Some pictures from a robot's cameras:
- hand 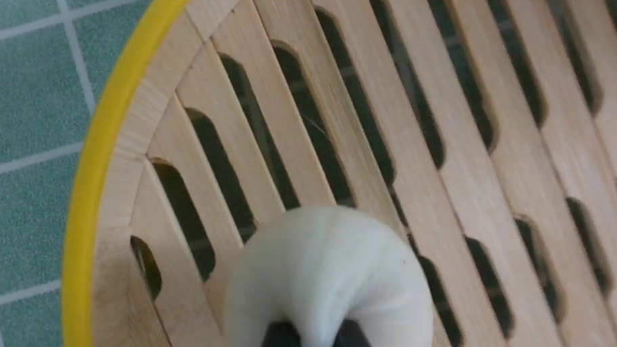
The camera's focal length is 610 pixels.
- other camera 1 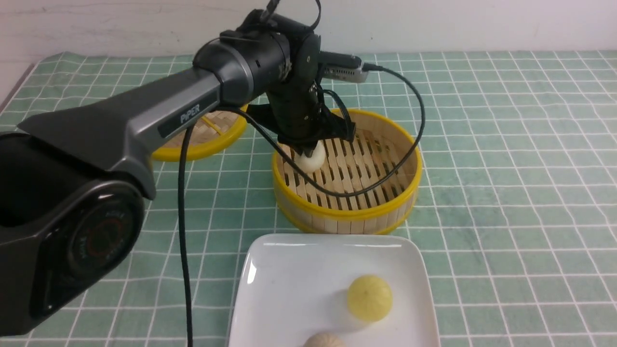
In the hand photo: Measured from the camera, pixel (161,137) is 16.9cm away.
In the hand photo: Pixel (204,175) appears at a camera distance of 16.7cm.
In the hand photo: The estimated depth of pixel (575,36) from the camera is 17.8cm.
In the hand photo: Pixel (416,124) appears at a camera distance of 17.6cm.
